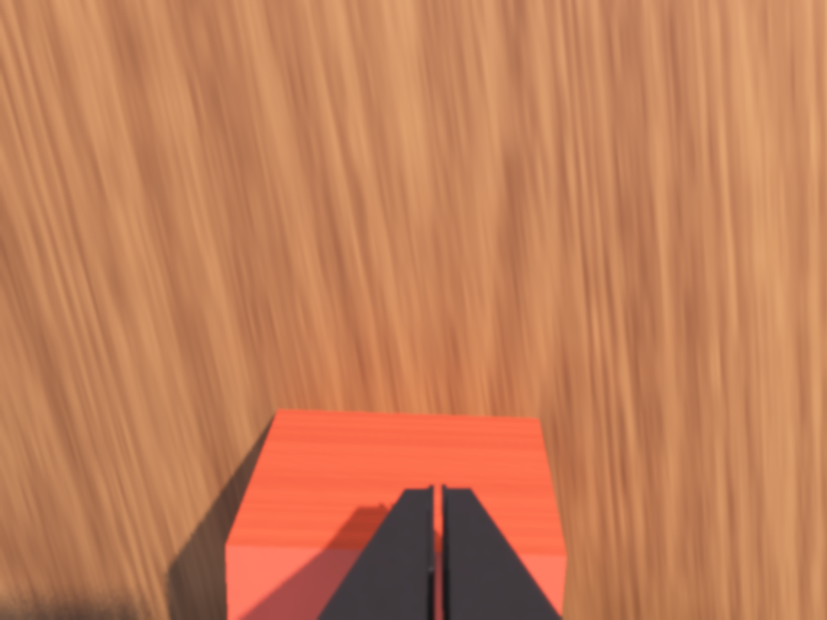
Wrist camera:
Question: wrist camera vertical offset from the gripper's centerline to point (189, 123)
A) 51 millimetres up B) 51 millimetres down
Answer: A)

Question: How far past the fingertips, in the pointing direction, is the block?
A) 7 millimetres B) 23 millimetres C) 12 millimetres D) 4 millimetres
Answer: B)

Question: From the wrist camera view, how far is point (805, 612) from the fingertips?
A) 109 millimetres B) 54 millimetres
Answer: A)

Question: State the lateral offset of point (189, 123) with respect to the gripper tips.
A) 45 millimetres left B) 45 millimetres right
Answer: A)

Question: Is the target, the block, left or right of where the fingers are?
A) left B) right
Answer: A)

